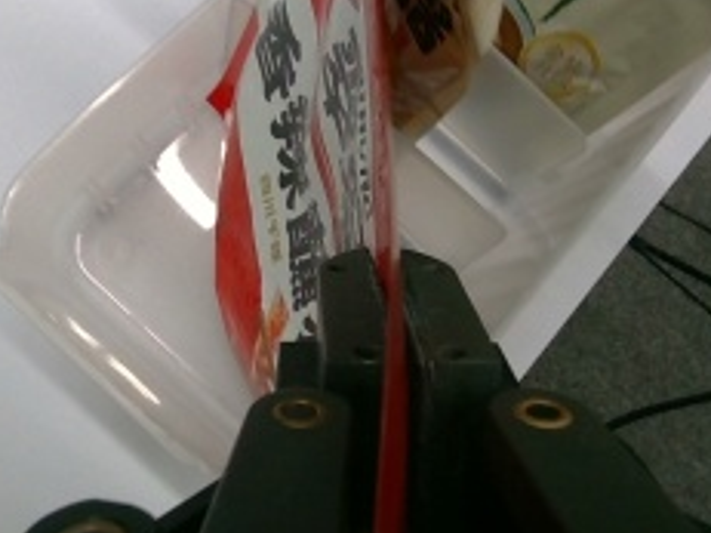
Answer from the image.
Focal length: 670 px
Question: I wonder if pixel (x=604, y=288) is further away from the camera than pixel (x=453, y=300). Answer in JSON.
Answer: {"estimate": true}

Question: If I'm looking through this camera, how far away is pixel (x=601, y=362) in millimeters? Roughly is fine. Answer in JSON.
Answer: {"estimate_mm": 1003}

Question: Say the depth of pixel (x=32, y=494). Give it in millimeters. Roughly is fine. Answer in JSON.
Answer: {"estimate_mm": 238}

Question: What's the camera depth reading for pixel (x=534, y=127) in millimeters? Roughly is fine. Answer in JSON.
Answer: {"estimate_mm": 258}

